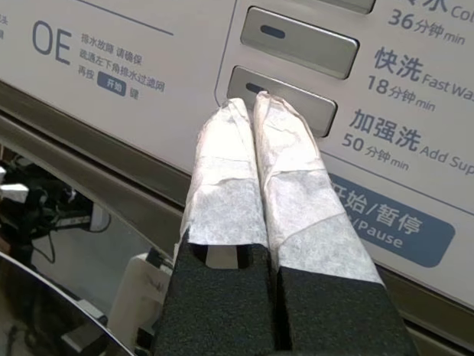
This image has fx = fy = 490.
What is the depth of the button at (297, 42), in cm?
12.5
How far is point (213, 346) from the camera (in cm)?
6.9
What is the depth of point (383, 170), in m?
0.125
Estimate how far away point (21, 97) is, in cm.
17.8
